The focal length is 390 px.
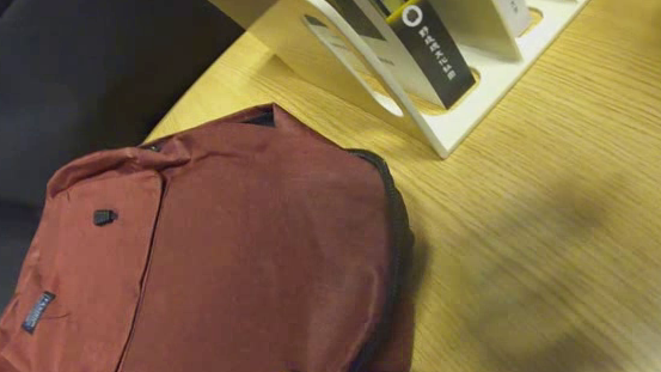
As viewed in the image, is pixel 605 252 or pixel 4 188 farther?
pixel 4 188

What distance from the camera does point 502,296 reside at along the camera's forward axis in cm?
15.0

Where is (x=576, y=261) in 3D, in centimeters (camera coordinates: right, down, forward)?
(10.8, 3.3, 13.9)

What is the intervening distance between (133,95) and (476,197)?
0.535m

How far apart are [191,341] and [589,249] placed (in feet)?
0.621

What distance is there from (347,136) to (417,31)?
110 millimetres

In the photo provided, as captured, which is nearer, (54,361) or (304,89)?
(54,361)

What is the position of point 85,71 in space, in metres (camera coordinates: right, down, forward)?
(-0.348, -0.202, 0.452)

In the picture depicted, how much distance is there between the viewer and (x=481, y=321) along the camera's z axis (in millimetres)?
149

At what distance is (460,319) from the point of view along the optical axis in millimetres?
155

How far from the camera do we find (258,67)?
1.440 ft

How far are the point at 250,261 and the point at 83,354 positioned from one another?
150 mm

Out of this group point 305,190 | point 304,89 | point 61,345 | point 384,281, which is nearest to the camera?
point 384,281

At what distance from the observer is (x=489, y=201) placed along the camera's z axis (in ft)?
0.594

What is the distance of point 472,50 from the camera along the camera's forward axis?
0.759ft

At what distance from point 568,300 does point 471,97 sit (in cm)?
14.3

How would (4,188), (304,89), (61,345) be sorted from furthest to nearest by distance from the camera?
(4,188)
(304,89)
(61,345)

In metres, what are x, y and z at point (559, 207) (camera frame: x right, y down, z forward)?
(0.108, 0.008, 0.157)

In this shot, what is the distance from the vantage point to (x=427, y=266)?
18.1cm

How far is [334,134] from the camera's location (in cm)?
28.2

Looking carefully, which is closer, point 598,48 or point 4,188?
point 598,48

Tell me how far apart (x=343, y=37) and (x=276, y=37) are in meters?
0.119

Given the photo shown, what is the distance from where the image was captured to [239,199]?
19.0 cm
